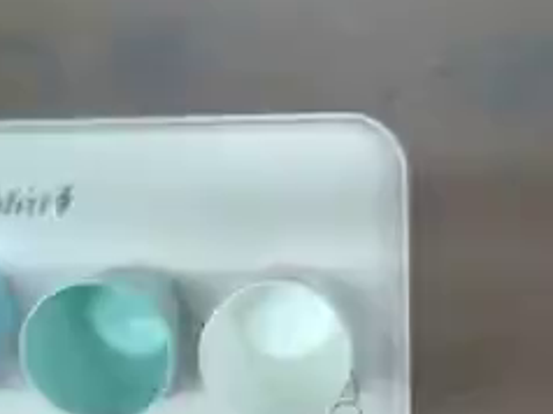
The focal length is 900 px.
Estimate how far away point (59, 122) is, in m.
0.499
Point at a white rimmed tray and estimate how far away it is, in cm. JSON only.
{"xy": [219, 203], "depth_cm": 51.3}
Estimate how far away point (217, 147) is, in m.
0.504
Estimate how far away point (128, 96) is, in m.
0.497
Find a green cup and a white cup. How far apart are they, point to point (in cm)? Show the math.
Green cup: pixel (101, 338), depth ≈ 49.9 cm
White cup: pixel (275, 350), depth ≈ 53.7 cm
Difference in the image plane ≈ 9.3 cm
Depth difference = 53.7 - 49.9 = 3.8 cm
Distance = √(difference in the image plane² + depth difference²) = √(9.3² + 3.8²) = 10.0 cm
